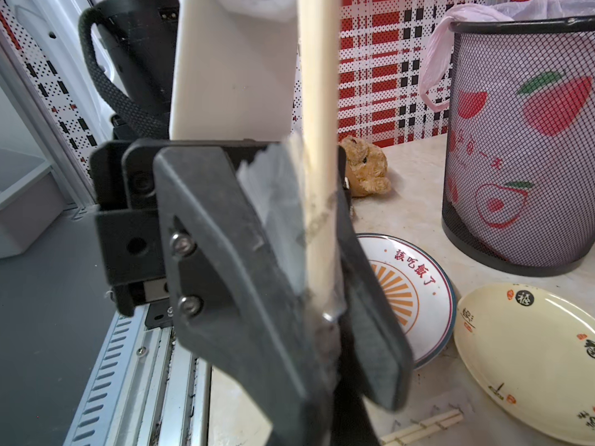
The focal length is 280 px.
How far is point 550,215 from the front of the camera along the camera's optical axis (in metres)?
0.297

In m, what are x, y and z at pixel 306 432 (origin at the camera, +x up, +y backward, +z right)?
(-0.041, -0.061, 0.002)

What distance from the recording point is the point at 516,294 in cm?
31.9

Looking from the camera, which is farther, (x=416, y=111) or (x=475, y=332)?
(x=416, y=111)

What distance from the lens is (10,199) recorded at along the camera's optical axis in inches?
20.48

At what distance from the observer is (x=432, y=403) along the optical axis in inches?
10.16

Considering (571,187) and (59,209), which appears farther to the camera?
(59,209)

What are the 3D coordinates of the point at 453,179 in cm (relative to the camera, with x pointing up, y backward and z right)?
(5.7, -36.7, 21.5)

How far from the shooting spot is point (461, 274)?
36.9 cm

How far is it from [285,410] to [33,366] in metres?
0.442

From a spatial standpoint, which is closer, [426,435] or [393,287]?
[426,435]

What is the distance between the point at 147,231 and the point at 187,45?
0.065 metres

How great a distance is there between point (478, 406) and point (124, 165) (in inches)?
12.67

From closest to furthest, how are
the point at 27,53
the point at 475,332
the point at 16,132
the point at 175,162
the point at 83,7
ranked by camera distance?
the point at 175,162 → the point at 83,7 → the point at 475,332 → the point at 27,53 → the point at 16,132

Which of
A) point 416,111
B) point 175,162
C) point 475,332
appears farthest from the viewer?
point 416,111

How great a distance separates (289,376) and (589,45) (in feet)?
1.055

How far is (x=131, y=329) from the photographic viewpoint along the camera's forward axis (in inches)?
14.92

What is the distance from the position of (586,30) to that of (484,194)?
6.66 inches

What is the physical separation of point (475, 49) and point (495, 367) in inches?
11.79

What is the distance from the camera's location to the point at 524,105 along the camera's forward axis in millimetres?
250

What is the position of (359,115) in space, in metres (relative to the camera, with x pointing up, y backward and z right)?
(0.268, -0.718, 0.166)

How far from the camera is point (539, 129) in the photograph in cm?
25.4

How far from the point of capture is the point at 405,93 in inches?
28.17
